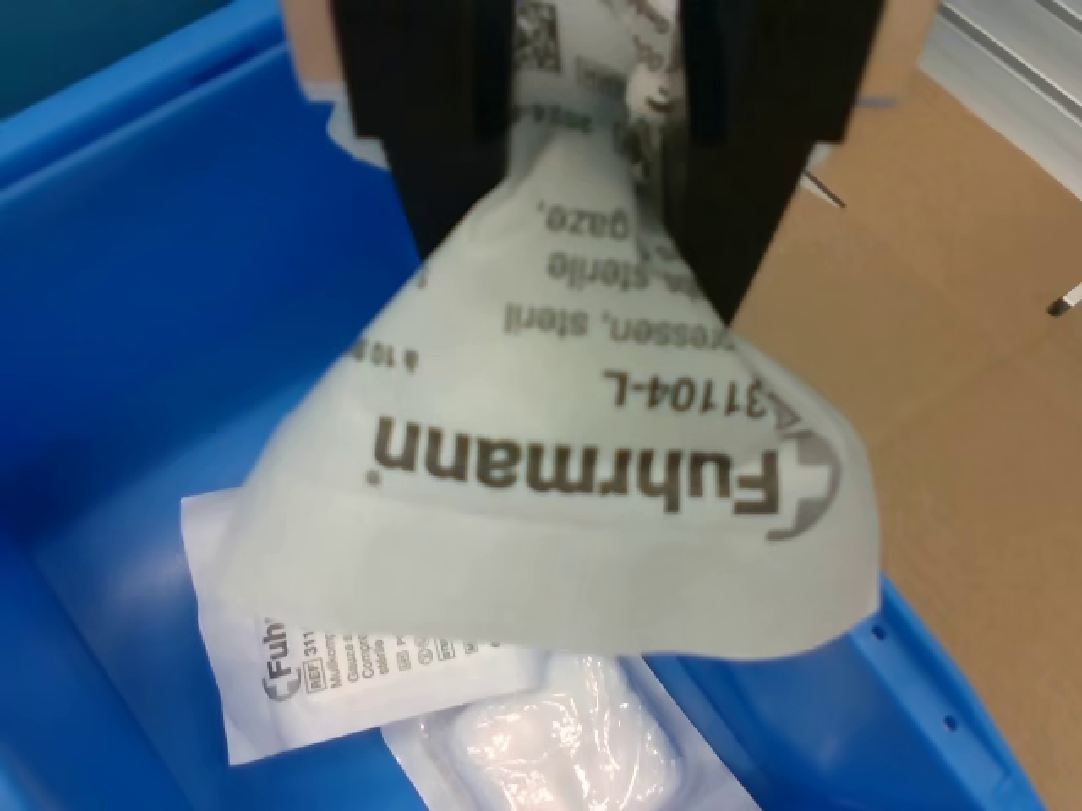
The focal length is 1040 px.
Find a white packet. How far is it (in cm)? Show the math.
Location: (592, 742)
Endpoints: (384, 732), (697, 732)
Span in pixels = 697 - 384 = 313 px
Actual span ≈ 8.2 cm
Depth = focal length × actual span / span in pixels = 1040 × 8.2 / 313 = 27.2 cm
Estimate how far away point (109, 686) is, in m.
0.27
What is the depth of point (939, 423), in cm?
35.0
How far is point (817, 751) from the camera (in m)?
0.23
